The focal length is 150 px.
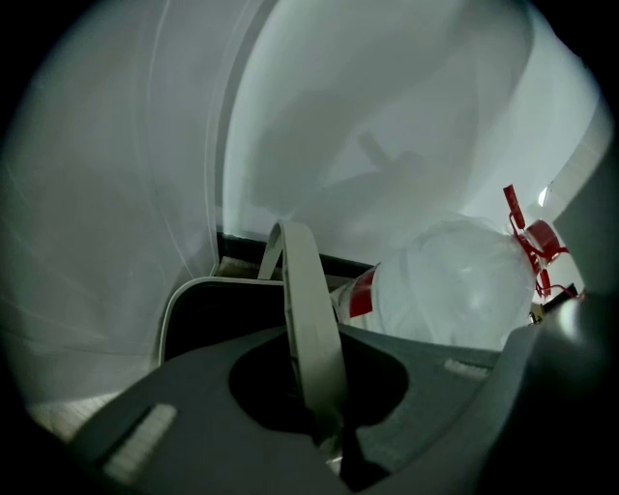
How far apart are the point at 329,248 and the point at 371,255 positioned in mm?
146

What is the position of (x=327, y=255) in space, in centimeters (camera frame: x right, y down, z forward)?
(4.8, 2.0, 40.4)

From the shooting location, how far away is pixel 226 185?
20.8 cm

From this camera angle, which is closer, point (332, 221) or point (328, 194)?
point (328, 194)

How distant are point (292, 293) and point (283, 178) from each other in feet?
0.62

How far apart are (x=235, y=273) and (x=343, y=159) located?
1.129ft

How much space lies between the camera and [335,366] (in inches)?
2.63

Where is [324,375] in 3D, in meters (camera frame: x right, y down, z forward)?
(0.008, 0.068, 0.063)

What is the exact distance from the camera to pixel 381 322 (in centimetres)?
17.6

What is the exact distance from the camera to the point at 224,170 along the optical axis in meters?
0.19

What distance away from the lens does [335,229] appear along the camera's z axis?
0.32 metres

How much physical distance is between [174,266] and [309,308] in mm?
164

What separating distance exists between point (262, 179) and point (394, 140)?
20.9cm

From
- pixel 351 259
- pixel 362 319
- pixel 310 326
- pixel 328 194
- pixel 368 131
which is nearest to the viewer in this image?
pixel 310 326

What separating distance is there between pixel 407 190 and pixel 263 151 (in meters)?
0.26

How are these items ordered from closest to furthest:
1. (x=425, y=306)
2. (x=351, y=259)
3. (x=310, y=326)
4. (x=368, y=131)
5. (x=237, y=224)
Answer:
(x=310, y=326)
(x=425, y=306)
(x=368, y=131)
(x=237, y=224)
(x=351, y=259)

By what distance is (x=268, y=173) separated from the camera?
0.668 ft

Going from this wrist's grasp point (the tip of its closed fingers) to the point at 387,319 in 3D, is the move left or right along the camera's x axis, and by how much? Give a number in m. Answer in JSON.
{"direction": "right", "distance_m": 0.095}

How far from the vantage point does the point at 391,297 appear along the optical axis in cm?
18.0

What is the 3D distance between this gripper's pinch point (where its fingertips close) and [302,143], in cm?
20.7

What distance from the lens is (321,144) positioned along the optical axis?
17.6 centimetres

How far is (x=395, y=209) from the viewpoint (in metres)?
0.28

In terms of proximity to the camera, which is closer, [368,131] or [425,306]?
[425,306]

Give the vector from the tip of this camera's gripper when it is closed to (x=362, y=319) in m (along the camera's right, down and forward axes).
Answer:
(0.073, 0.057, 0.096)

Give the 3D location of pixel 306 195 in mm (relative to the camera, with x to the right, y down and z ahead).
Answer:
(-7, -92, 244)

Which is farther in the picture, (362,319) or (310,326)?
(362,319)

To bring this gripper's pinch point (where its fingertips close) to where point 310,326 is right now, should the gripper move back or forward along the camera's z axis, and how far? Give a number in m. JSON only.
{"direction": "back", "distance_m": 0.033}
